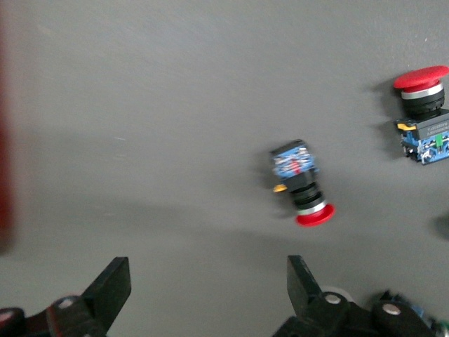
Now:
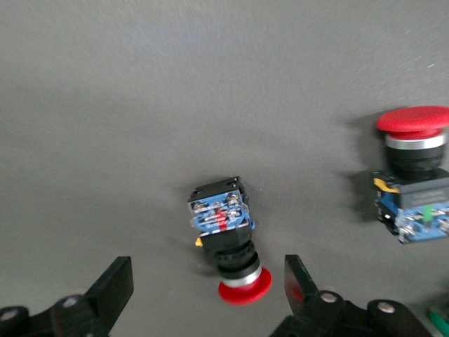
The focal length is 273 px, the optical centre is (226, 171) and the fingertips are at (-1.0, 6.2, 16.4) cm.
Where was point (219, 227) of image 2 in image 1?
[294, 171]
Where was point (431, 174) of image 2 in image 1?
[437, 112]
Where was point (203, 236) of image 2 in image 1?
[283, 180]
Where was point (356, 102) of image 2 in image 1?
[376, 73]
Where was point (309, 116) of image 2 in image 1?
[343, 88]
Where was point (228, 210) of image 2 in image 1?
[299, 159]
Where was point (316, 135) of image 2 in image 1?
[349, 102]
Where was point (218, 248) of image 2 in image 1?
[294, 187]
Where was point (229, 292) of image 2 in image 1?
[304, 219]
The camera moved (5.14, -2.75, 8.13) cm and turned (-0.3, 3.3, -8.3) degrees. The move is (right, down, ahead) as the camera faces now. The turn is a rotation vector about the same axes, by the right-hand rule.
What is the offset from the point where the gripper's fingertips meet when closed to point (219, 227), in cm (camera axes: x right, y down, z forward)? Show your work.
In image 1: (294, 171)
Lens distortion: small
Corrected for the turn = (294, 171) rotated by (0.3, -3.3, 8.3) degrees = (277, 178)
Disparity in x = 277 - 219 = 58 px
Pixels from centre = 277 - 226 = 51 px
Depth = (focal length × move right - pixels from centre × move ahead) / disparity = (273 × 5.14 - 51 × 8.13) / 58 = (1403.22 - 414.63) / 58 = 988.59 / 58 = 17.0 cm
Right of the camera = (x - centre x) × depth / focal length = (219 - 226) × 17.0 / 273 = -0.4 cm
Down from the camera = (y - centre y) × depth / focal length = (227 - 171) × 17.0 / 273 = 3.5 cm
Offset = (right, down, depth) - fingertips = (-0.4, 3.5, 17.0) - (-1.0, 6.2, 16.4) = (0.6, -2.7, 0.6) cm
Would closing now pinch that exact spot? no
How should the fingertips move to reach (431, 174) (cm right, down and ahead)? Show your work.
In image 1: (437, 112)
Lens distortion: small
Corrected for the turn = (437, 112) rotated by (0.3, -3.3, 8.3) degrees = (419, 142)
Disparity in y = 142 - 174 = -32 px
Pixels from centre = 142 - 171 = -29 px
Depth = (focal length × move down - pixels from centre × move ahead) / disparity = (273 × (-2.75) - (-29) × 8.13) / (-32) = (-750.75 - (-235.77)) / (-32) = -514.98 / (-32) = 16.1 cm
Right of the camera ≈ 12.3 cm
Down from the camera ≈ 0.2 cm
Offset = (right, down, depth) - fingertips = (12.3, 0.2, 16.1) - (-1.0, 6.2, 16.4) = (13.3, -6.0, -0.3) cm
Would closing now pinch that exact spot? no
